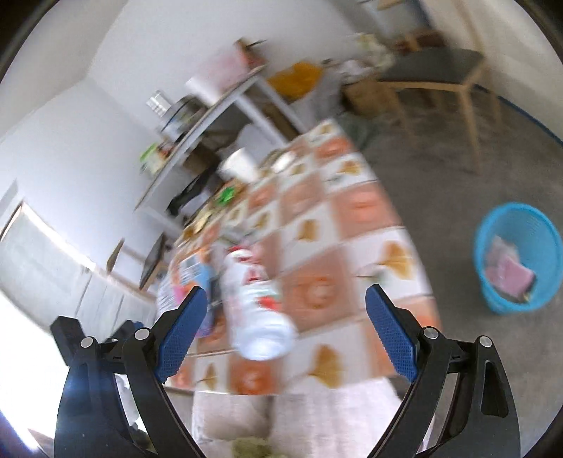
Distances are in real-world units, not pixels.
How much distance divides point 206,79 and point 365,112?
1.002m

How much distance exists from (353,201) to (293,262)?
0.118m

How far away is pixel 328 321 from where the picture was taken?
0.680 ft

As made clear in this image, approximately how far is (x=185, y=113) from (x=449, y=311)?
142.7cm

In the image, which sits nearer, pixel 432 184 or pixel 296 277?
pixel 296 277

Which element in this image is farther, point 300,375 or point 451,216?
point 451,216

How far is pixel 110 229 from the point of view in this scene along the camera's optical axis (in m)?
1.503

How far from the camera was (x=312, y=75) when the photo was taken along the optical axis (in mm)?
1356

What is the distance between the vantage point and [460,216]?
1.850 ft

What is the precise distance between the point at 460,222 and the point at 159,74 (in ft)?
9.165

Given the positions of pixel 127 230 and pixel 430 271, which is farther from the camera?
pixel 127 230

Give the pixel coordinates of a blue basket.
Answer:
[517,257]

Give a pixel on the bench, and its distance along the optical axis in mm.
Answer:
[352, 211], 282 mm

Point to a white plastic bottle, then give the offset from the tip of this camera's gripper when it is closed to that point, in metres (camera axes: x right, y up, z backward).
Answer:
(257, 299), offset (-0.033, -0.037, -0.095)

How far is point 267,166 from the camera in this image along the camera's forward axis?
20.05 inches

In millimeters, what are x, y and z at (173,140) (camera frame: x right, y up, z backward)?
(-673, 539, -1075)

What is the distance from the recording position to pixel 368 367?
0.500ft

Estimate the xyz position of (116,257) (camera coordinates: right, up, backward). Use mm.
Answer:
(-1332, -196, -1297)

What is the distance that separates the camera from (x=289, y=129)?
1565 mm

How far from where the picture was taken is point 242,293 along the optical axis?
0.768 ft
